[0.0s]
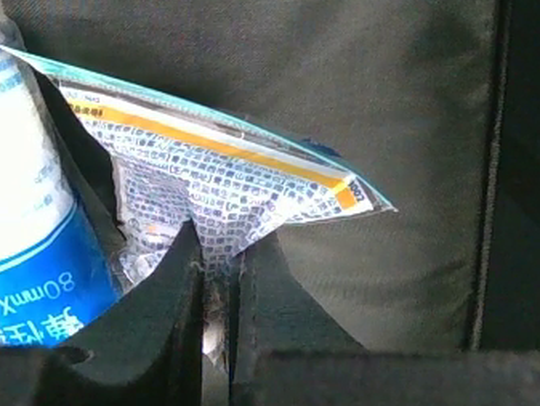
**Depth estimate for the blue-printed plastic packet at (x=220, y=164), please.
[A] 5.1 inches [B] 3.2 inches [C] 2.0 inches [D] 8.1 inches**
[A] 5.1 inches

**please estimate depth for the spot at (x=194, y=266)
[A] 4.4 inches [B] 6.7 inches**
[A] 4.4 inches

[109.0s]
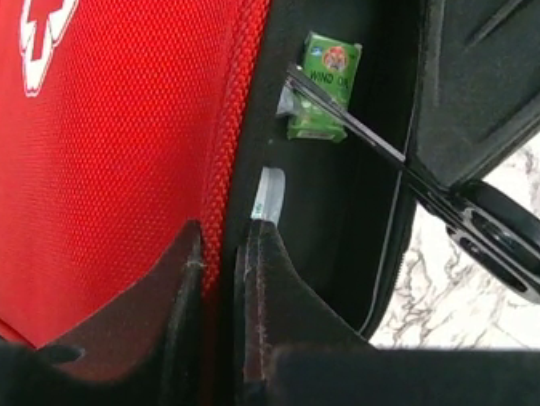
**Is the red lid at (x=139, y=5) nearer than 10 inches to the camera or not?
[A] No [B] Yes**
[B] Yes

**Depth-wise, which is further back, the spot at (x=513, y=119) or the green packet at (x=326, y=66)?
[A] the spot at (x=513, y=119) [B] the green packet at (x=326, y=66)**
[B] the green packet at (x=326, y=66)

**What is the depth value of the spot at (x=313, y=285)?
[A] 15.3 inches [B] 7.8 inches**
[A] 15.3 inches

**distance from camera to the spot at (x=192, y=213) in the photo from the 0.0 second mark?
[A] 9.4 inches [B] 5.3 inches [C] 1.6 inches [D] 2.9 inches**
[B] 5.3 inches

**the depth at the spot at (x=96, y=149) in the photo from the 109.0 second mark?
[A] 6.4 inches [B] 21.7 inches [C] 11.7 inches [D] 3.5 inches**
[A] 6.4 inches

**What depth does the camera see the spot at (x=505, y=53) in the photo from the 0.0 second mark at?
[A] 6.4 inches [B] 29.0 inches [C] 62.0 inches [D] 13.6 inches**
[A] 6.4 inches

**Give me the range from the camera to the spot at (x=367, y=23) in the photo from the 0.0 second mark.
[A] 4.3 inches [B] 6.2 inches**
[B] 6.2 inches

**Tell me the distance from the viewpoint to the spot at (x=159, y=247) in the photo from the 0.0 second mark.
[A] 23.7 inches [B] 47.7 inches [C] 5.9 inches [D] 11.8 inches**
[C] 5.9 inches

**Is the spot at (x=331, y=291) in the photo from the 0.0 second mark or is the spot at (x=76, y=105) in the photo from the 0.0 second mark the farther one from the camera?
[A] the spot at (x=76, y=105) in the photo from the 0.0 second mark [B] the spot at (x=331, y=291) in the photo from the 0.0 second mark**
[B] the spot at (x=331, y=291) in the photo from the 0.0 second mark

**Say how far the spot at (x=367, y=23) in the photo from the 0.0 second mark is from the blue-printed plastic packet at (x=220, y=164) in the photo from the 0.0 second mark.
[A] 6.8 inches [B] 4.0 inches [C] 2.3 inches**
[C] 2.3 inches

